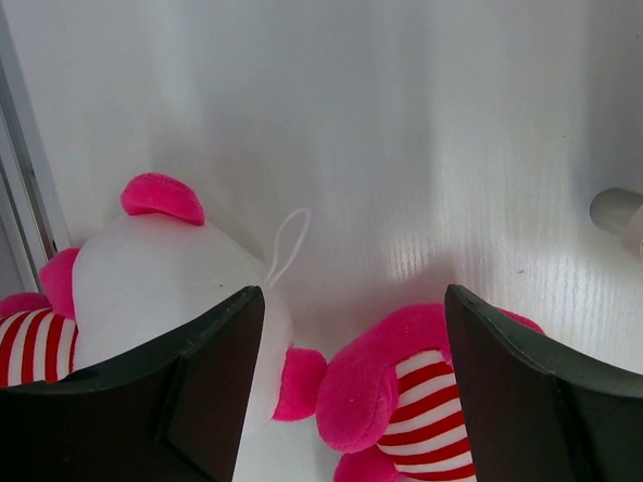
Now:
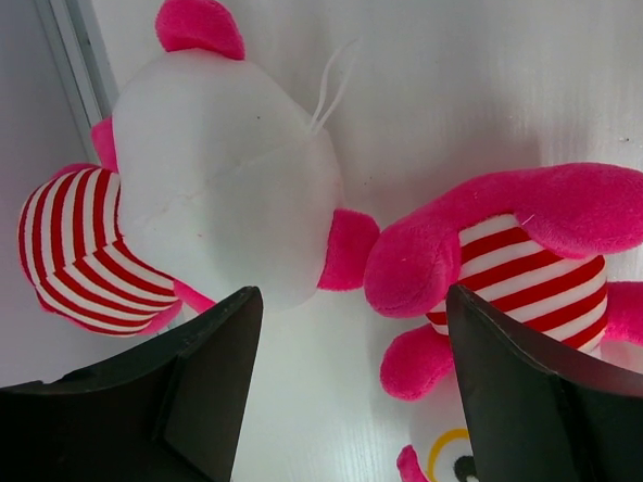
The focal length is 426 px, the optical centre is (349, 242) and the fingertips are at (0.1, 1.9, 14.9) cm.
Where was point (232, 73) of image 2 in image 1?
[196, 238]
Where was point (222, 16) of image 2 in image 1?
[187, 197]
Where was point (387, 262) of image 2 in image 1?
[335, 400]
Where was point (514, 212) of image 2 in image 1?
[439, 349]
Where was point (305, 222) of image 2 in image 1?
[263, 368]
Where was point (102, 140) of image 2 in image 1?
[53, 282]
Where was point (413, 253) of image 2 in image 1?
[358, 392]
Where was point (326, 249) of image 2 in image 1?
[280, 385]
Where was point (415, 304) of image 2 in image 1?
[363, 442]
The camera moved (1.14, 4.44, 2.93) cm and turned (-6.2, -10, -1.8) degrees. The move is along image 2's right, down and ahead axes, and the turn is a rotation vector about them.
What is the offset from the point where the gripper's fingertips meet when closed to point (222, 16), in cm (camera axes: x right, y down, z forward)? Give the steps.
Same point in image 1: (187, 197)
Lens distortion: small
With the camera's turn undone = (187, 197) rotated by (6.2, 10, 1.8) degrees = (268, 149)
Disparity in y = 149 - 16 = 133 px
Pixels from centre = 149 - 242 = -93 px
Depth = (focal length * move down - pixels from centre * move ahead) / disparity = (426 * 4.44 - (-93) * 2.93) / 133 = (1891.44 - (-272.49)) / 133 = 2163.93 / 133 = 16.3 cm
Right of the camera = (x - centre x) * depth / focal length = (222 - 349) * 16.3 / 426 = -4.9 cm
Down from the camera = (y - centre y) * depth / focal length = (16 - 242) * 16.3 / 426 = -8.6 cm
From the fingertips = (right, down, depth) - fingertips = (-4.9, -8.6, 16.3) - (0.1, 1.9, 14.9) = (-5.0, -10.5, 1.4) cm
Between the fingers? no
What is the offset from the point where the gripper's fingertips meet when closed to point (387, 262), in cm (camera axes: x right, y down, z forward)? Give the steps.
Same point in image 1: (335, 400)
Lens distortion: small
With the camera's turn undone = (335, 400) rotated by (6.2, 10, 1.8) degrees = (405, 351)
Disparity in y = 351 - 262 = 89 px
Pixels from centre = 351 - 242 = 109 px
Depth = (focal length * move down - pixels from centre * move ahead) / disparity = (426 * 4.44 - 109 * 2.93) / 89 = (1891.44 - 319.37) / 89 = 1572.07 / 89 = 17.7 cm
Right of the camera = (x - centre x) * depth / focal length = (387 - 349) * 17.7 / 426 = 1.6 cm
Down from the camera = (y - centre y) * depth / focal length = (262 - 242) * 17.7 / 426 = 0.8 cm
From the fingertips = (right, down, depth) - fingertips = (1.6, 0.8, 17.7) - (0.1, 1.9, 14.9) = (1.5, -1.1, 2.8) cm
Between the fingers? no
